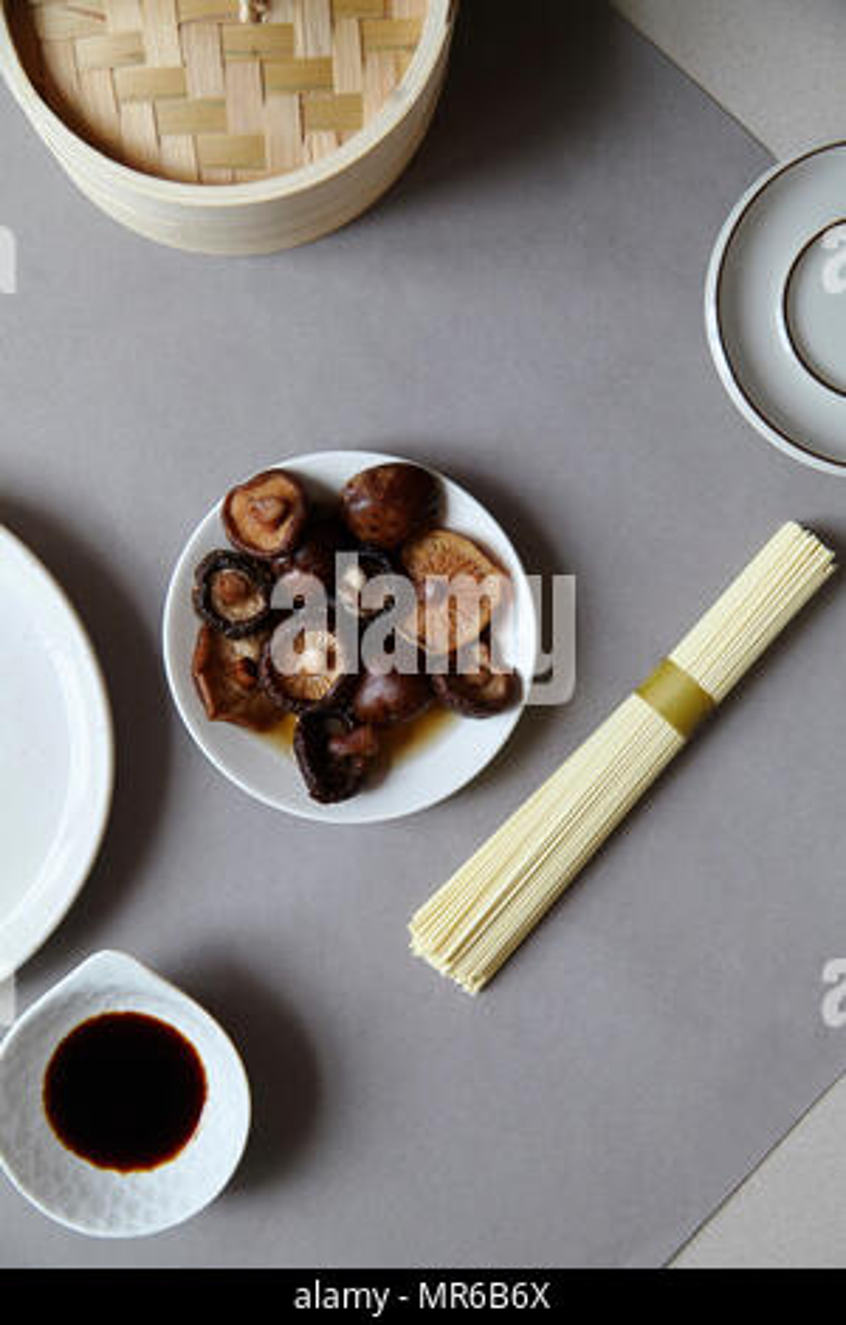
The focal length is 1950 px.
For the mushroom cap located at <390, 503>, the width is 3.5cm.
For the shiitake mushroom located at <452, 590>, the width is 4.3cm.
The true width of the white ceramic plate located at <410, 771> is 13.0cm.
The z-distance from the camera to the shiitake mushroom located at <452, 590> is 69.1cm.
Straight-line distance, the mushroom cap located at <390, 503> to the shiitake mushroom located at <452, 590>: 3.9cm.
